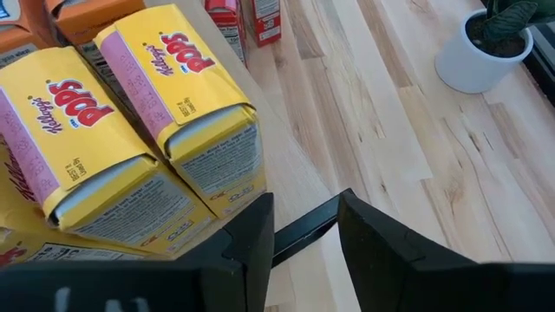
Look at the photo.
the yellow boxes at column 130, row 148 camera distance ... 9.9 centimetres.
the black rail at column 305, row 223 distance to camera ... 17.9 centimetres.
the spot at column 158, row 166 depth from viewpoint ... 10.3 centimetres.
d(the yellow boxes at column 130, row 148, the black rail at column 305, row 223) ... 11.4 centimetres.
the spot at column 359, row 49 observed depth ... 47.7 centimetres.
depth gap the spot at column 512, row 38 vs the spot at column 204, row 209 ... 22.2 centimetres.
the spot at column 349, row 116 observed depth ... 42.4 centimetres.
